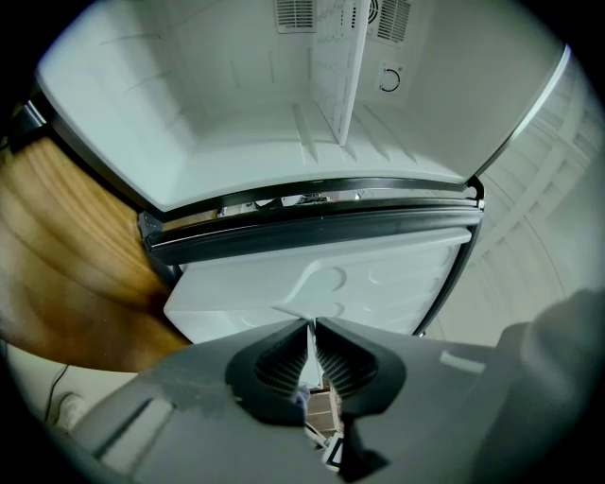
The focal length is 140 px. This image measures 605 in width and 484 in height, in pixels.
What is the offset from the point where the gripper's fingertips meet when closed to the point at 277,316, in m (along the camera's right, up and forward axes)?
(-0.051, -0.046, 0.077)

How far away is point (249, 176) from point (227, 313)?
18.1 centimetres

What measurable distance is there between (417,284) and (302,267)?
19.4cm

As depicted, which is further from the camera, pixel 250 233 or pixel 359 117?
pixel 359 117

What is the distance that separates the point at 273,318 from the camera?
188 mm

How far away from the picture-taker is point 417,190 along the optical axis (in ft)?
0.495

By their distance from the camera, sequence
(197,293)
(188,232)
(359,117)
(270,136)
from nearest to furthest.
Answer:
(197,293)
(188,232)
(270,136)
(359,117)

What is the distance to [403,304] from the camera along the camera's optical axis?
0.208 meters

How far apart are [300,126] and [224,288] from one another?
0.653 feet

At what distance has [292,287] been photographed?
0.325ft

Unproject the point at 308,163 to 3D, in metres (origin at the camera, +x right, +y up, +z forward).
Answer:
(0.000, 0.081, 0.128)

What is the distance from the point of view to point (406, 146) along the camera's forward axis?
0.142 metres

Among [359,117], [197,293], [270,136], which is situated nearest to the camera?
[197,293]

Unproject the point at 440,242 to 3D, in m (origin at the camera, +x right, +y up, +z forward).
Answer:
(0.150, 0.004, 0.129)

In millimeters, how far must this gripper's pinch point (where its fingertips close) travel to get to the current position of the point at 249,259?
77

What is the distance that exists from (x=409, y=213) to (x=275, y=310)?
0.196 m

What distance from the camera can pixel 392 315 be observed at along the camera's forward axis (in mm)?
219

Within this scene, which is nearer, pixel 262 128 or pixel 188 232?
pixel 188 232

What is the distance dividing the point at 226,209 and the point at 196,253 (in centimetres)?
5.5

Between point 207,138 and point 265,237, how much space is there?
0.183 metres

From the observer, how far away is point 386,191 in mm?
147

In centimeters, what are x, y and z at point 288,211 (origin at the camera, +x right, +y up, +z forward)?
(-1.7, 3.0, 12.0)

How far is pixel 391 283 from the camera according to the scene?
7.00 inches

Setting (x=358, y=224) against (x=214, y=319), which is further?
(x=214, y=319)

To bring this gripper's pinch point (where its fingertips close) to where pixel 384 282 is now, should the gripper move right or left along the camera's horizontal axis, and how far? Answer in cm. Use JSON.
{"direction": "right", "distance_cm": 9.3}

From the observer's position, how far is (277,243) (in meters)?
0.122

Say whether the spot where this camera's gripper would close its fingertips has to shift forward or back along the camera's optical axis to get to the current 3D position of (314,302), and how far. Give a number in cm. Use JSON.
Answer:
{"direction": "forward", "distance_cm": 6.9}
